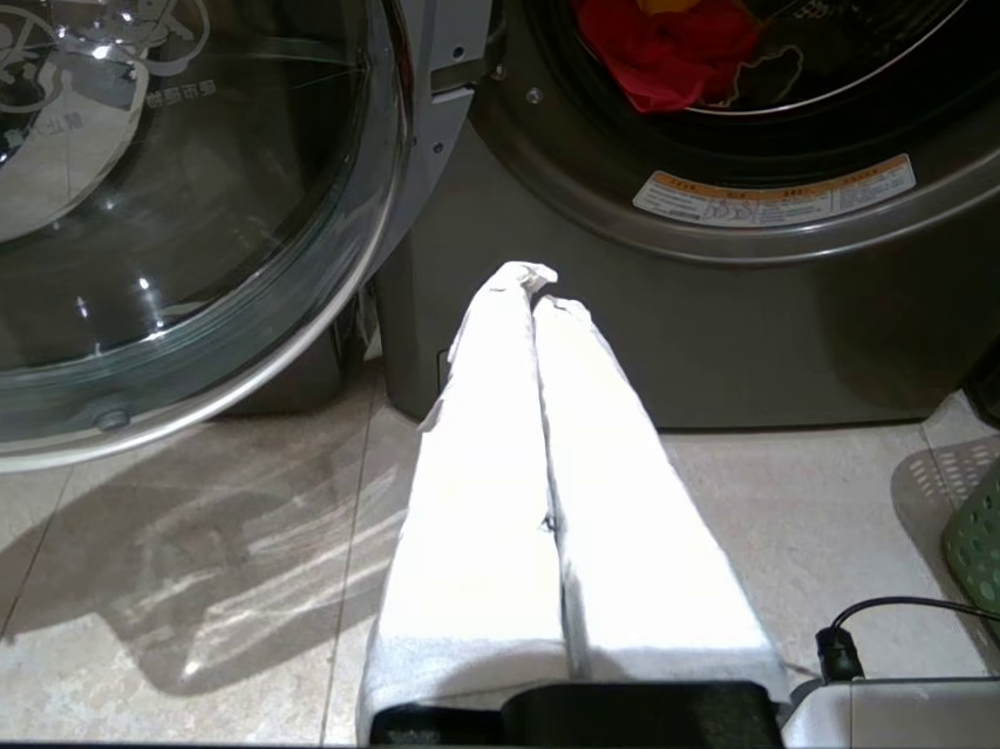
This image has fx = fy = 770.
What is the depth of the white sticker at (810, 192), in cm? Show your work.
Actual size ≈ 23.5 cm
Endpoints: (634, 205), (915, 185)
Size in pixels = √((915 − 634)² + (205 − 185)²) = 282 px
Distance = focal length × actual size / size in pixels = 770 × 23.5 / 282 = 64.2 cm
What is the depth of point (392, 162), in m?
0.497
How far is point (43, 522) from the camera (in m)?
0.820
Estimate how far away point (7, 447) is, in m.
0.382
